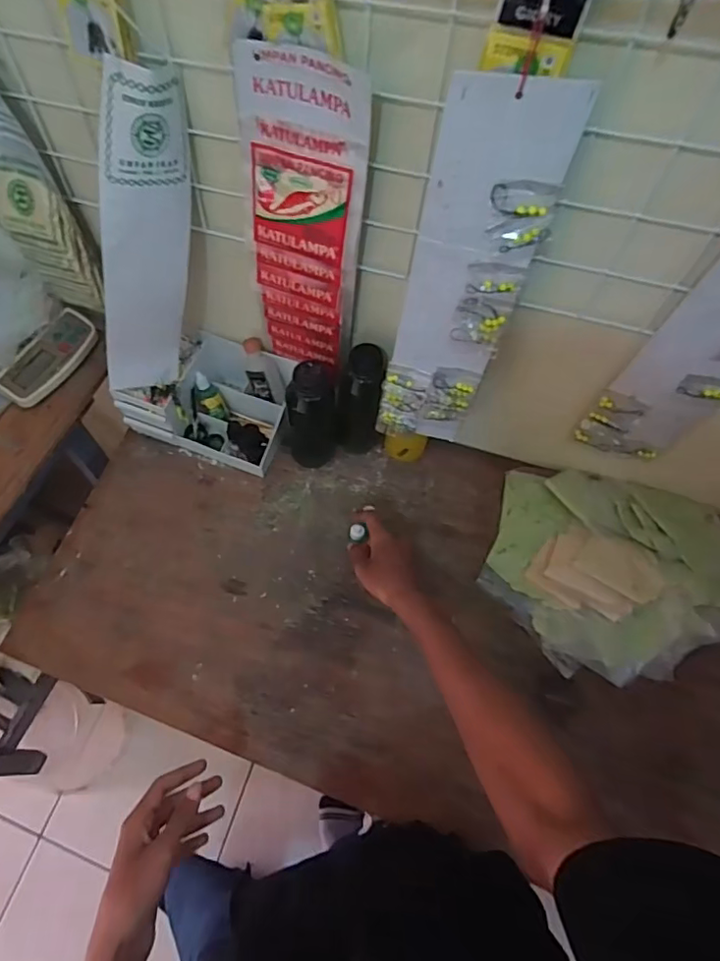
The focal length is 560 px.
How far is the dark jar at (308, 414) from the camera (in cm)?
74.8
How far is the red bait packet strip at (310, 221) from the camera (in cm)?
57.8
